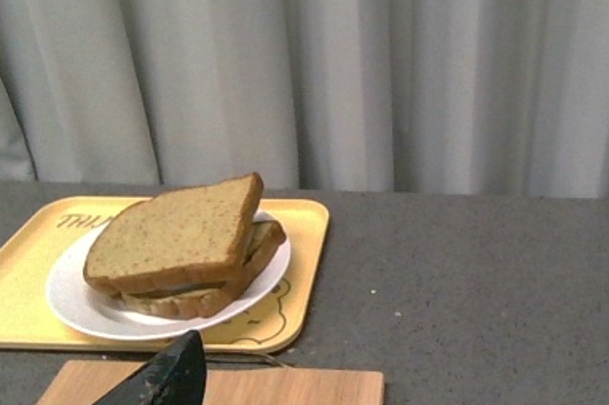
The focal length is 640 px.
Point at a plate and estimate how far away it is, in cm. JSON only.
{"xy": [83, 308], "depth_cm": 51.4}
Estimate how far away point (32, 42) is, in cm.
65.8
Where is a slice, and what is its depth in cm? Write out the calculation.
Position in the image: (179, 238)
Edge pixels: (86, 261), (250, 226)
Apparent span = √((250 - 86)² + (261 - 226)²) = 168 px
Actual span ≈ 14.3 cm
Distance from the camera = focal length · actual span / apparent span = 640 · 14.3 / 168 = 54.5 cm
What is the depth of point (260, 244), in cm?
52.4
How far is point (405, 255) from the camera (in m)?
0.623
